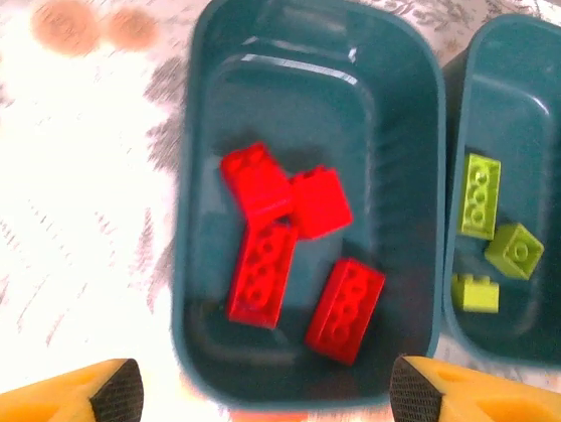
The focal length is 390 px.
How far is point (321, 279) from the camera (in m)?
0.29
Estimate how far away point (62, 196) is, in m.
0.25
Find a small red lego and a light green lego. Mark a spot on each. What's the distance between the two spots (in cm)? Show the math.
Small red lego: at (256, 180), depth ≈ 25.0 cm
Light green lego: at (482, 175), depth ≈ 31.8 cm
Gap across the image ≈ 18.5 cm
Depth gap = 31.8 − 25.0 = 6.8 cm
Total distance = √(gap across the image² + depth gap²) = √(18.5² + 6.8²) = 19.7 cm
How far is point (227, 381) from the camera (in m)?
0.23
